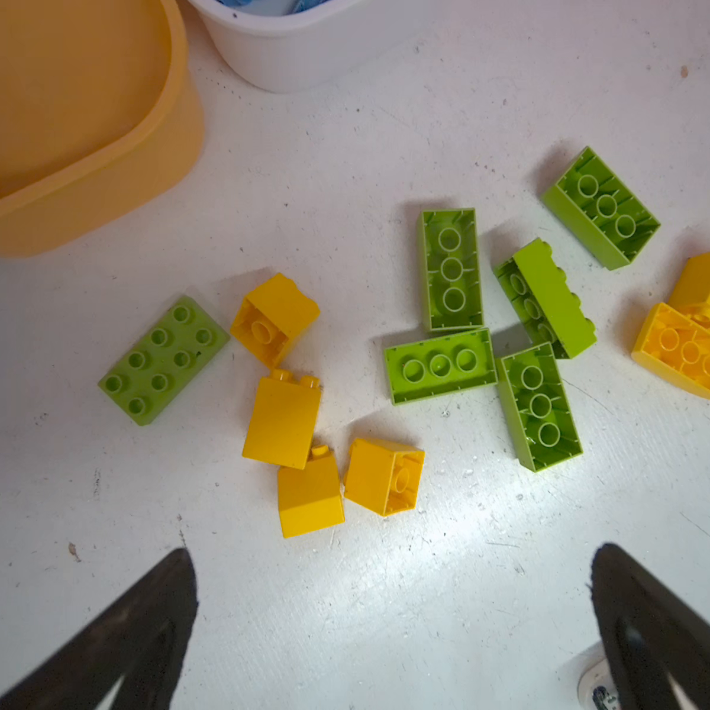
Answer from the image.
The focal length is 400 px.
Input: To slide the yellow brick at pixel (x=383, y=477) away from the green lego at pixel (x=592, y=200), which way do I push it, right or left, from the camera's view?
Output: left
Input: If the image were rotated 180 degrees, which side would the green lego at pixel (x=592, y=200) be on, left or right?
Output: left
